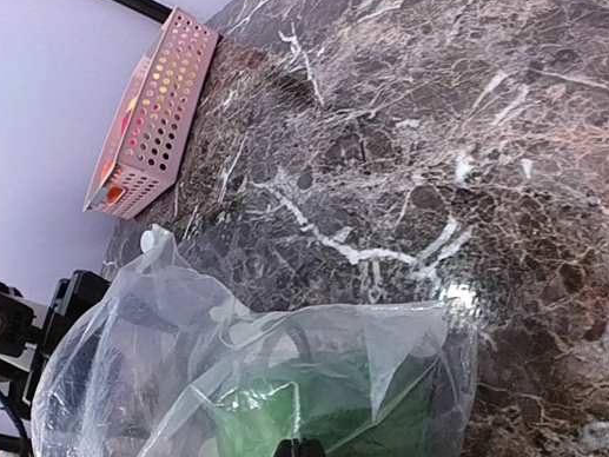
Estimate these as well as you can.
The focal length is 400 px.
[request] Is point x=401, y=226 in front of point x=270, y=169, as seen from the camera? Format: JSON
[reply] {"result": true}
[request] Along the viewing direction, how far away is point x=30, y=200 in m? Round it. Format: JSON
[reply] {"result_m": 0.67}
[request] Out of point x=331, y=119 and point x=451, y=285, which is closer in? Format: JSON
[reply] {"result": "point x=451, y=285"}
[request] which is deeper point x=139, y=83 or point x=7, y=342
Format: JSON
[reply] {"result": "point x=139, y=83"}
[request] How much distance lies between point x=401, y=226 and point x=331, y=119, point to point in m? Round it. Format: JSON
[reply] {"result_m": 0.11}
